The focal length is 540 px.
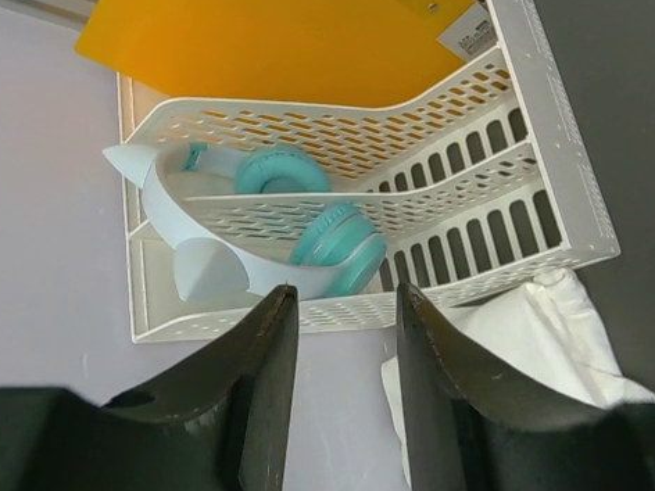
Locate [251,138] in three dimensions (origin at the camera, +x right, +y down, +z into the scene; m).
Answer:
(-0.066, -0.095, 0.476)

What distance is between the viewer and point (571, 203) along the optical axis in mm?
376

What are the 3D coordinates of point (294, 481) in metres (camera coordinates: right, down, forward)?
(-0.027, 0.197, 0.457)

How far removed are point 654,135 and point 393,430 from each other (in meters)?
0.35

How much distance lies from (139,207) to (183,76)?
122 millimetres

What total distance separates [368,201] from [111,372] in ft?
0.77

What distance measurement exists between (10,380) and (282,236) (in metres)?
0.23

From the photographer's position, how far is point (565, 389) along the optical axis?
0.40 metres

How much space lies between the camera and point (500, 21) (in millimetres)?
401

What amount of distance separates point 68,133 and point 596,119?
427 mm

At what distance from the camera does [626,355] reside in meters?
0.40

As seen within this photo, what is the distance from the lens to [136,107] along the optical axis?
1.535ft

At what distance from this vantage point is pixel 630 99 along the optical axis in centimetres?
40.7

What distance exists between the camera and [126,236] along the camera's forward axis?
1.401 feet

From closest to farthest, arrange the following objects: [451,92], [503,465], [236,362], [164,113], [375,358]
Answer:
[503,465]
[236,362]
[164,113]
[451,92]
[375,358]

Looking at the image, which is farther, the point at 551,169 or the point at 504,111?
the point at 504,111

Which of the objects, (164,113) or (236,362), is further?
(164,113)

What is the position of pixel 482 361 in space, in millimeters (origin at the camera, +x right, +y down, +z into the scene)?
(26, 19, 91)

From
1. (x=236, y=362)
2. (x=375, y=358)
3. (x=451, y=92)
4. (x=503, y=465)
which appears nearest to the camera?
(x=503, y=465)

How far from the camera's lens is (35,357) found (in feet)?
1.19

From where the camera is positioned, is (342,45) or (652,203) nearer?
(652,203)

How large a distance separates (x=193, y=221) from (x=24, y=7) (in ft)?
0.88

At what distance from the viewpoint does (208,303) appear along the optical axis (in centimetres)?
35.5
